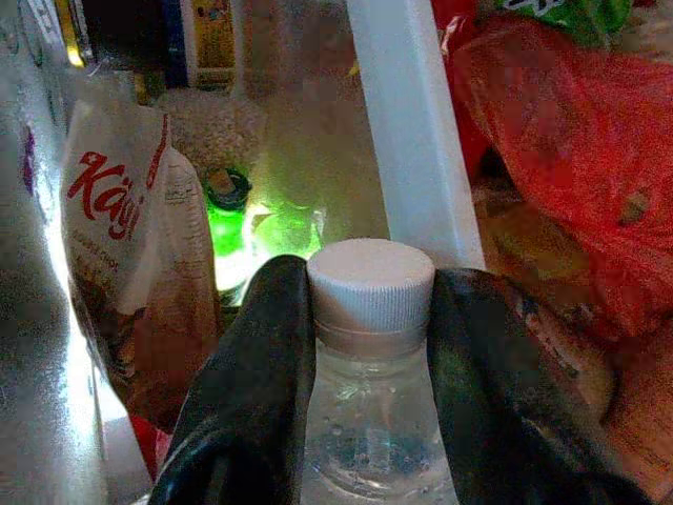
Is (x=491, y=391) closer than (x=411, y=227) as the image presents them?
Yes

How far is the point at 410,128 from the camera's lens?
0.11 meters

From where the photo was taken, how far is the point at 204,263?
29.2 centimetres

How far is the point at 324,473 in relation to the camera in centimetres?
10.5

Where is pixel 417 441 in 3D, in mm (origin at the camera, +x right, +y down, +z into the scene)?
(19, 45, 102)

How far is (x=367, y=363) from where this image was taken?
0.09m

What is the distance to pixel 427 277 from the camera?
0.288 ft

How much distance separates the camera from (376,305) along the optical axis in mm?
84

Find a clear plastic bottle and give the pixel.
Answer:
(372,430)

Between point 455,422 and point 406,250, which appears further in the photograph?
point 406,250

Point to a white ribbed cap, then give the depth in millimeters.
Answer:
(370, 276), 88 millimeters

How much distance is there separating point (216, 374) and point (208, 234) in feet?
0.79

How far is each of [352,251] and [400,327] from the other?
0.069 feet

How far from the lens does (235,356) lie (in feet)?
0.21

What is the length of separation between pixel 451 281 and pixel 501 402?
3.1 cm

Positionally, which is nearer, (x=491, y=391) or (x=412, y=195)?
(x=491, y=391)

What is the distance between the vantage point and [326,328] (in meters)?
0.09

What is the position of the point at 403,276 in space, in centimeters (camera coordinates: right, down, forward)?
(1.3, 0.5, 8.7)

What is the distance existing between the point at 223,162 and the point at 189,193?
0.06m
